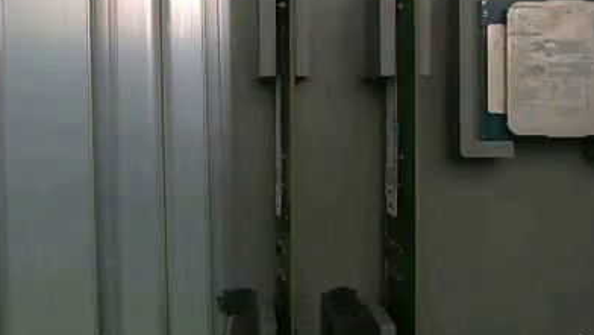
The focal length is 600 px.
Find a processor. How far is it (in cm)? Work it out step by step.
Location: (561, 67)
Edges: (559, 2), (561, 137)
Span in the image = sqrt((561 - 559)**2 + (137 - 2)**2) = 135 px
Actual span ~ 4.3 cm
Depth = focal length * actual span / span in the image = 600 * 4.3 / 135 = 19.1 cm
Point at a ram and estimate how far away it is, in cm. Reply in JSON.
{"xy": [282, 175], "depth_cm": 18.8}
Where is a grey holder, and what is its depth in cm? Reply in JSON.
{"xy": [525, 250], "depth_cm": 20.1}
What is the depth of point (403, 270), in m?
0.183
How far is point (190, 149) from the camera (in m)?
0.208
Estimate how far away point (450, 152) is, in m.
0.200
